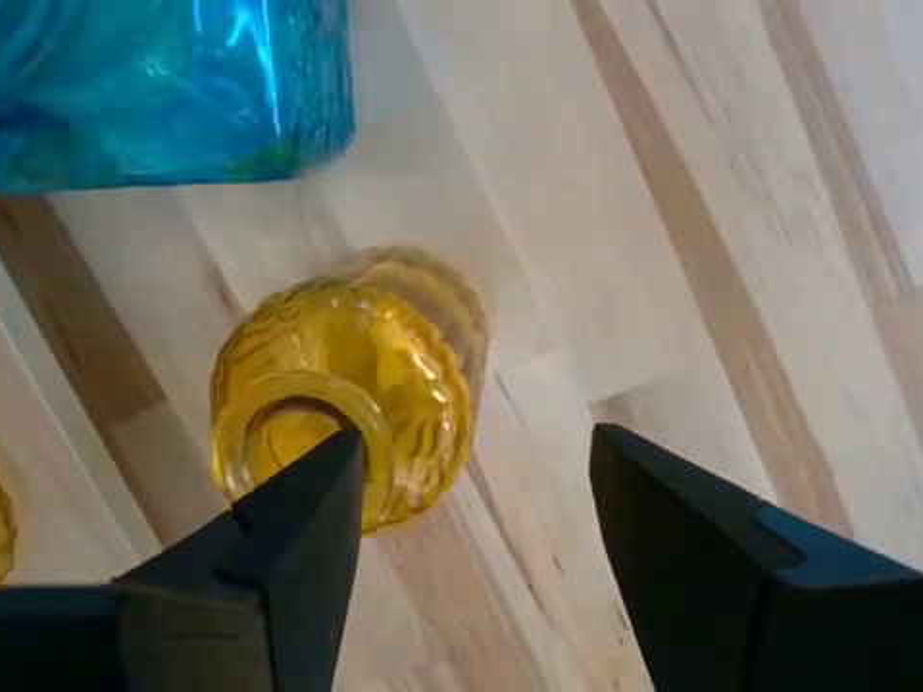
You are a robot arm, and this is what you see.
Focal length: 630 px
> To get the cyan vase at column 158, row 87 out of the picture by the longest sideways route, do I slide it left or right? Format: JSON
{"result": "right"}
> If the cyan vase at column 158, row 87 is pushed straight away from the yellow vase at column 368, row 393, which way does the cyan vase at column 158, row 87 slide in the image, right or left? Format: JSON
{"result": "left"}
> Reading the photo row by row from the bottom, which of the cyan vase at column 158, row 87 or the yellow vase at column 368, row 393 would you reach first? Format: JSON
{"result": "the yellow vase"}
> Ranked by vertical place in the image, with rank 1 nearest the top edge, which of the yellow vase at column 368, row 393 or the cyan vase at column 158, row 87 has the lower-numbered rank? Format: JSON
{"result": "the cyan vase"}
